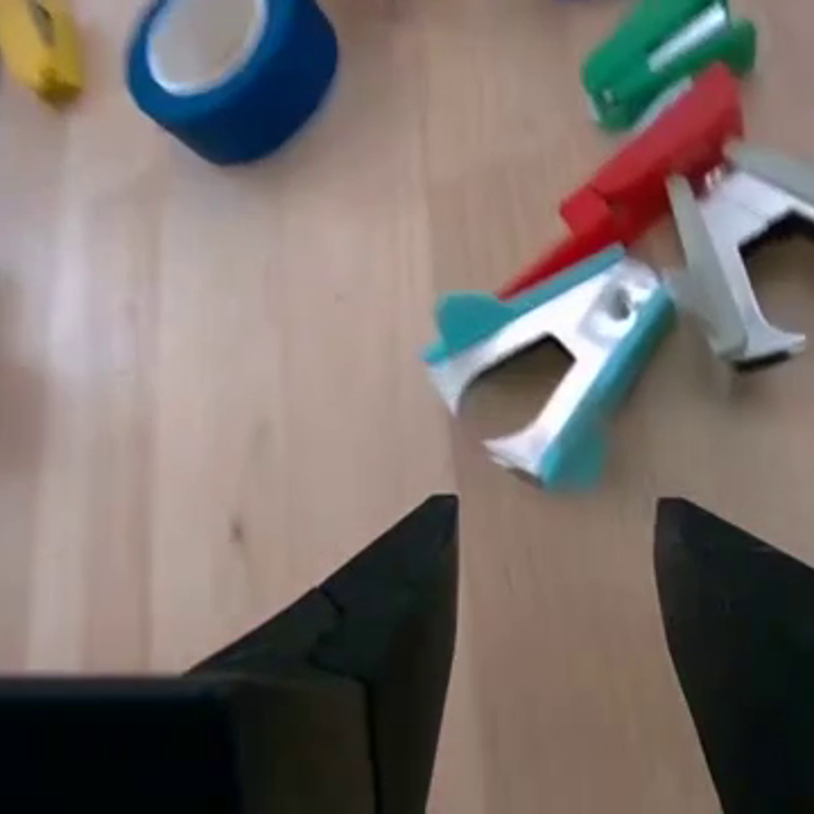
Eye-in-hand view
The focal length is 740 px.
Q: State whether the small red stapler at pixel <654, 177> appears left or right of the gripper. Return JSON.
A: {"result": "right"}
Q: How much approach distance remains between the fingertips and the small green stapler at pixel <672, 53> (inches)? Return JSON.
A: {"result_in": 3.4}
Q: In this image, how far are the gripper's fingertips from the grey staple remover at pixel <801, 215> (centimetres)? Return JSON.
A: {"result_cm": 8.3}
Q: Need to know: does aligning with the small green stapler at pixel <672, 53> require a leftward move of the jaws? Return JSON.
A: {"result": false}
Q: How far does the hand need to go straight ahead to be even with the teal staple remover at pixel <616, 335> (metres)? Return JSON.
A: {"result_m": 0.051}
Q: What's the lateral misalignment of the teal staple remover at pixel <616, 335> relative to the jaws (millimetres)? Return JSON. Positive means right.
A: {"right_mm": 14}
